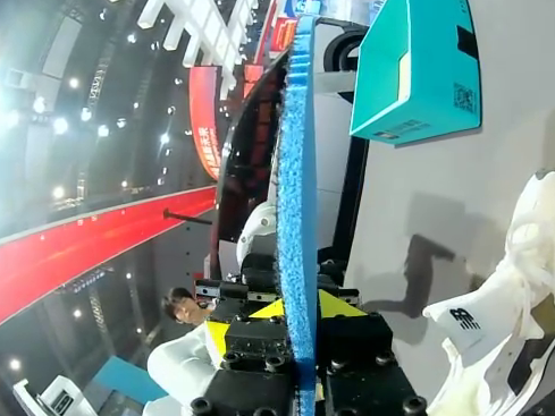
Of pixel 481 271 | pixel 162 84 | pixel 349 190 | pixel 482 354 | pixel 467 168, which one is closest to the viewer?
pixel 482 354

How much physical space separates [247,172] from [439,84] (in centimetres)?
246.2

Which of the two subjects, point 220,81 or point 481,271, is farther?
point 220,81

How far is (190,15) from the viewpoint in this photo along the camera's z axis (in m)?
4.181

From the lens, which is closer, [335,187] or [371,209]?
[371,209]

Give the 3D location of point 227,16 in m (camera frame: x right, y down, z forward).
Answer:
(-1.470, -4.855, 4.631)

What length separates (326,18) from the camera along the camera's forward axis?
236.8cm

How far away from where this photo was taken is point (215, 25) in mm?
4643

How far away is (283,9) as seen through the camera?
15.213 feet

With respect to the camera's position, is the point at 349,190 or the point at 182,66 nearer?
the point at 349,190

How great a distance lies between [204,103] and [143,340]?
5.963 m

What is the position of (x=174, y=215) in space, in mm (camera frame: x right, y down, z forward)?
(-2471, 189, 5379)

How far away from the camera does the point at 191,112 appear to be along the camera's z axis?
5002mm

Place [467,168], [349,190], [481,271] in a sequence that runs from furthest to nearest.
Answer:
1. [349,190]
2. [467,168]
3. [481,271]

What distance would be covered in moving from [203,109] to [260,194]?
11.251 feet

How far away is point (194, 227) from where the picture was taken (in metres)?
5.454

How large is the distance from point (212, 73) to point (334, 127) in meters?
3.943

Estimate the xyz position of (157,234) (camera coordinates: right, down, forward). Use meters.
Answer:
(-2.906, 0.620, 5.261)

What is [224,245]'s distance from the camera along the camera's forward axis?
274.6 cm

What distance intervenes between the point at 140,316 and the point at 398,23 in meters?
6.678

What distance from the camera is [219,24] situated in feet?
15.298

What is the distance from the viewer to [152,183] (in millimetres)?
5061

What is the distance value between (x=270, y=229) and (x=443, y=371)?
0.358 metres
